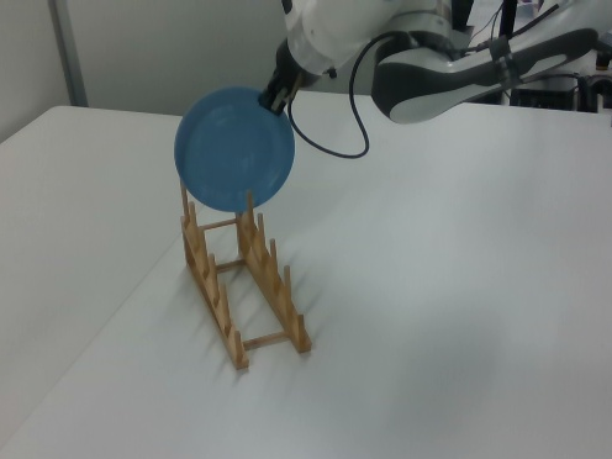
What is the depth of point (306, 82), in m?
1.050
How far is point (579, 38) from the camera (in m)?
0.836
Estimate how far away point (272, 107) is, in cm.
109.0
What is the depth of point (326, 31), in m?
0.929
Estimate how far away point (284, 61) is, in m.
1.037
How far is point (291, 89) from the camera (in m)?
1.072
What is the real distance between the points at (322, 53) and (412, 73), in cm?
12.7
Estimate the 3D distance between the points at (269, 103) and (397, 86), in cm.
23.5
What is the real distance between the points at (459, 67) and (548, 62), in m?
0.099
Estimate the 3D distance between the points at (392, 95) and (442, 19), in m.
0.114
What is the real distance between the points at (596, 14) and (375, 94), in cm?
25.7
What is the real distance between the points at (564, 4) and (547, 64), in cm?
6.8
